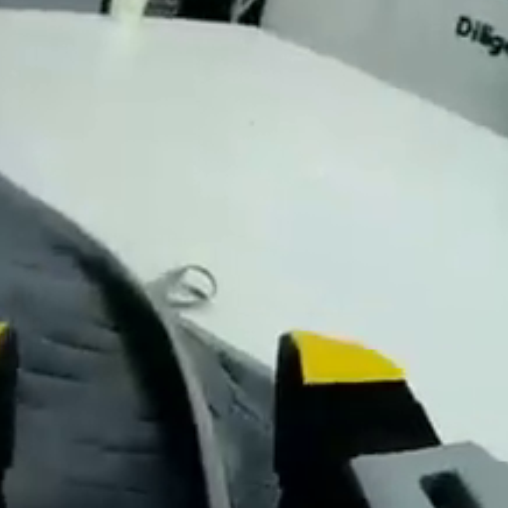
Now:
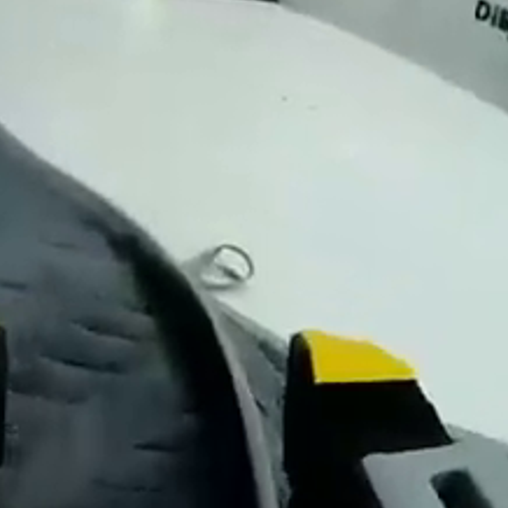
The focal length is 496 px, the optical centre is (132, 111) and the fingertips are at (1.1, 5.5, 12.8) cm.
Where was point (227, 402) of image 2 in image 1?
[182, 411]
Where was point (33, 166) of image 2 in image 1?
[7, 192]
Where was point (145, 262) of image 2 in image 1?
[112, 282]
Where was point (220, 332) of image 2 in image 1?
[178, 347]
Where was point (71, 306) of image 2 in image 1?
[43, 322]
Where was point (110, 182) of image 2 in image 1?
[82, 210]
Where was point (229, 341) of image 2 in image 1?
[186, 355]
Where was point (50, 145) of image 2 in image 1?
[23, 173]
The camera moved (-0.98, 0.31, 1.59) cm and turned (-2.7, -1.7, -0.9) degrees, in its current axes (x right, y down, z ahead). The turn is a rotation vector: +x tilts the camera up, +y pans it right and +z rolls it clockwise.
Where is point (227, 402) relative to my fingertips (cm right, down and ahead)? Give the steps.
Match in image 1: (182, 411)
Lens distortion: too large to triangulate
Depth ≈ 14.9 cm
Right of the camera ≈ 3.3 cm
Down from the camera ≈ 10.2 cm
Offset = (right, down, depth) - fingertips = (3.3, 10.2, 14.9) - (1.1, 5.5, 12.8) = (2.2, 4.7, 2.1) cm
Between the fingers? no
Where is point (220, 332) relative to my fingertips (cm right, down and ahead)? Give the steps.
Match in image 1: (178, 347)
Lens distortion: too large to triangulate
Depth ≈ 17.1 cm
Right of the camera ≈ 3.3 cm
Down from the camera ≈ 8.3 cm
Offset = (right, down, depth) - fingertips = (3.3, 8.3, 17.1) - (1.1, 5.5, 12.8) = (2.2, 2.8, 4.3) cm
Between the fingers? no
